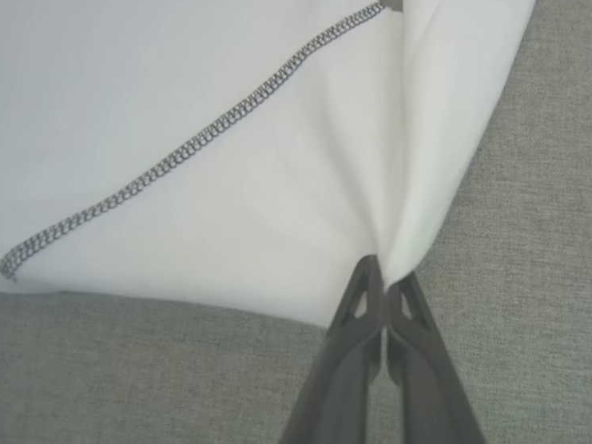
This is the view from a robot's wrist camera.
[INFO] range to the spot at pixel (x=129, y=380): 16.5 cm
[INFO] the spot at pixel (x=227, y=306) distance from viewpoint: 16.3 cm
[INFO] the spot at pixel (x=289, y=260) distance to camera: 15.7 cm
